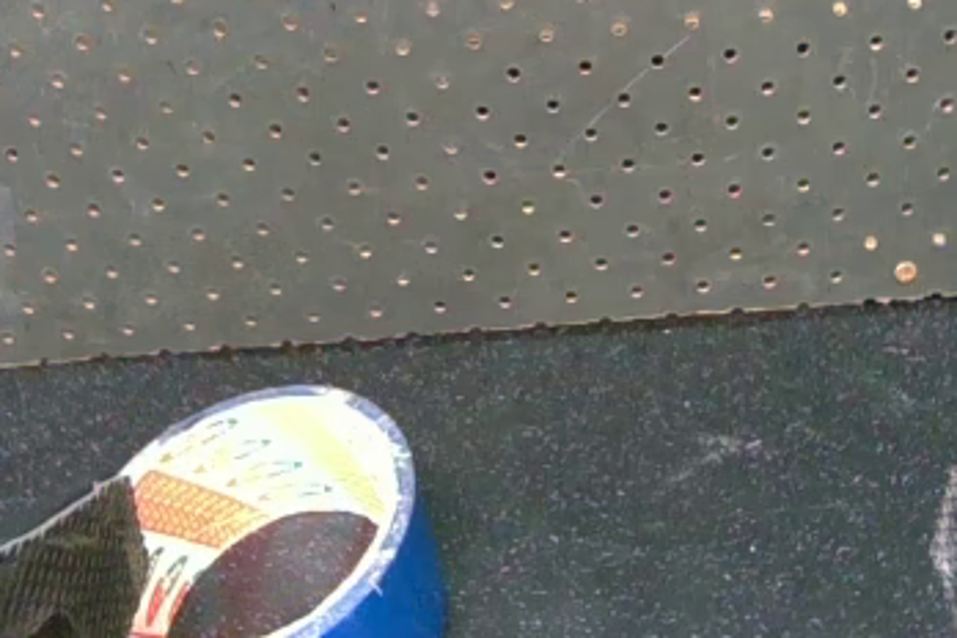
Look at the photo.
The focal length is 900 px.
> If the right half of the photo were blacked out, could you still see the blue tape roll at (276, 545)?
yes
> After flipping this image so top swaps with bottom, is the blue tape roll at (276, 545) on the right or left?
left
